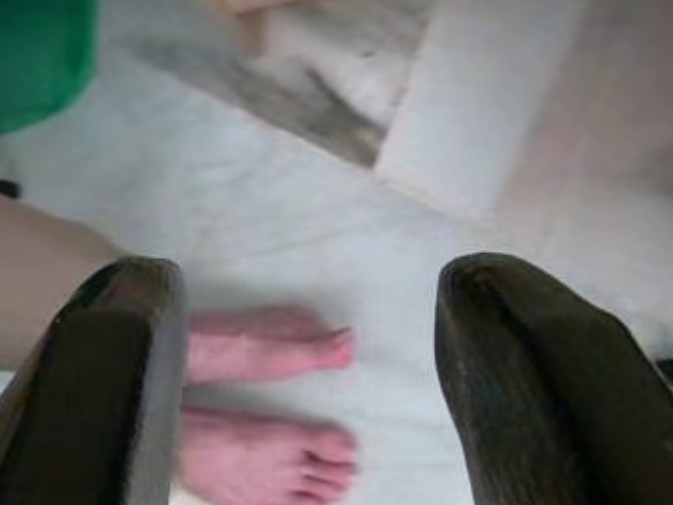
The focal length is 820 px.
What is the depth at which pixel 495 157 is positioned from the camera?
67.9cm

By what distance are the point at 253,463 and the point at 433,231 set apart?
240mm

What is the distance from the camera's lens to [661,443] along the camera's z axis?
6.6 centimetres

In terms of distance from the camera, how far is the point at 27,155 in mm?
805

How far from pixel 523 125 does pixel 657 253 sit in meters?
0.14

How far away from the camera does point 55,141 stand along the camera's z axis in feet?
2.62

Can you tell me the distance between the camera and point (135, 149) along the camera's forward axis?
768 mm

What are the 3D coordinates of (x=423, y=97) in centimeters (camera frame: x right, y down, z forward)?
(7.3, -13.2, 70.1)

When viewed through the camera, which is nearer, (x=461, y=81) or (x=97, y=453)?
(x=97, y=453)

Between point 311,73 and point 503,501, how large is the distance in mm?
671

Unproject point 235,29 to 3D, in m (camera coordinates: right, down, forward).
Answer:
(-0.088, -0.193, 0.689)

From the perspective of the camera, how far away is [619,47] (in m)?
0.67

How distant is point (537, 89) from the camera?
0.68 m

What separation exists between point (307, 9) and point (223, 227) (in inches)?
8.48

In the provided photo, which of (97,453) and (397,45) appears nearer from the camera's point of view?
(97,453)

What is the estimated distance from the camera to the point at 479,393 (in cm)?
8.9

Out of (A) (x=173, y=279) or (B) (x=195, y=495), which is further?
(B) (x=195, y=495)

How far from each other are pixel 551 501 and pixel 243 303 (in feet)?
2.13

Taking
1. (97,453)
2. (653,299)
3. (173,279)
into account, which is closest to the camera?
(97,453)

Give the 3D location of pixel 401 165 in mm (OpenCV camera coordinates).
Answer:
(54, -74, 697)

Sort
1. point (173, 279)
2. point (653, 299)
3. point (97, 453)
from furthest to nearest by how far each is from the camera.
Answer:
point (653, 299) → point (173, 279) → point (97, 453)

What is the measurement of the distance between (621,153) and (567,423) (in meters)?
0.63

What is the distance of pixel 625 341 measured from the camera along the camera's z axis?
77mm
